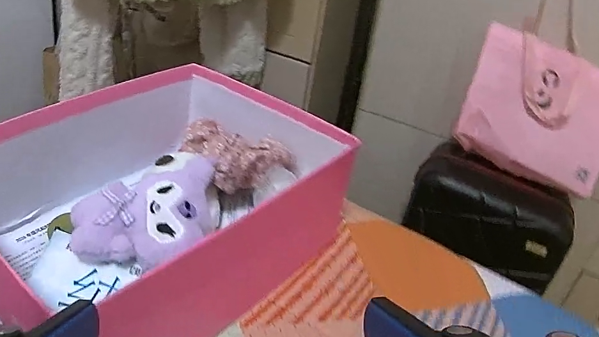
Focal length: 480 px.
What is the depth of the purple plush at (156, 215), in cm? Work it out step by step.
Physical size: about 10.3 cm
Edges: (70, 246), (206, 199)
Apparent size = sqrt((206 - 70)^2 + (246 - 199)^2) = 144 px
Distance = focal length * physical size / apparent size = 480 * 10.3 / 144 = 34.3 cm
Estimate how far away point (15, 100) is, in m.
1.42
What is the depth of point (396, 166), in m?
1.11
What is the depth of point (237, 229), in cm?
28.6
